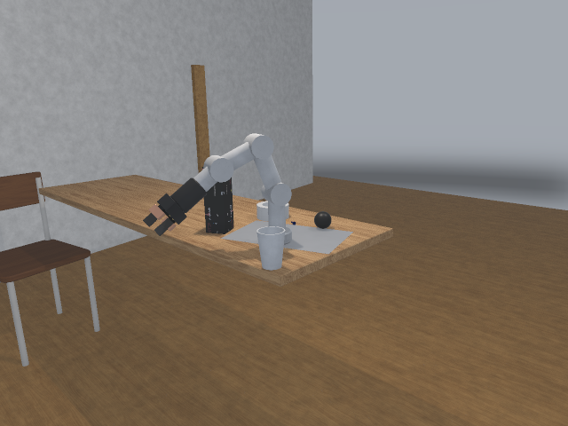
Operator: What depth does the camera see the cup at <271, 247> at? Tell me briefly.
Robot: Its depth is about 1.07 m.
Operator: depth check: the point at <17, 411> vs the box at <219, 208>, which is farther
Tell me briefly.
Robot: The point at <17, 411> is the farther one.
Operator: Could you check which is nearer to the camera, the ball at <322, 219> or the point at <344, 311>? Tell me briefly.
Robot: The closer one is the ball at <322, 219>.
